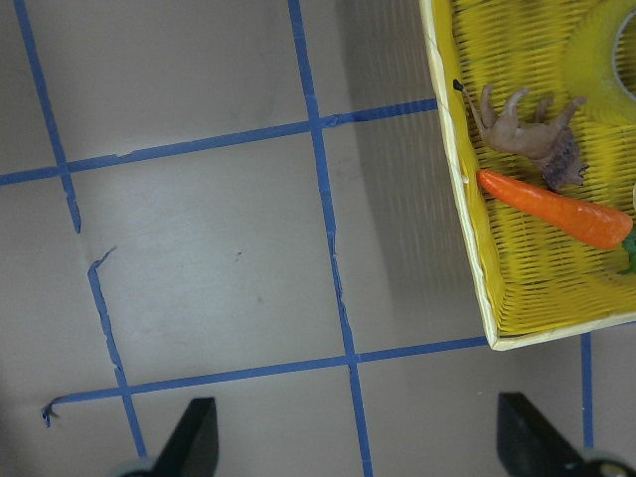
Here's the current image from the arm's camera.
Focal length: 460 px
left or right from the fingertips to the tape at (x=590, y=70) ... Right
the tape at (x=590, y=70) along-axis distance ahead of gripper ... 22.3 cm
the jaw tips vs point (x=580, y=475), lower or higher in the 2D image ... Higher
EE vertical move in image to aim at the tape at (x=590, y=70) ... Up
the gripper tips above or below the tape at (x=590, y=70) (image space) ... Below
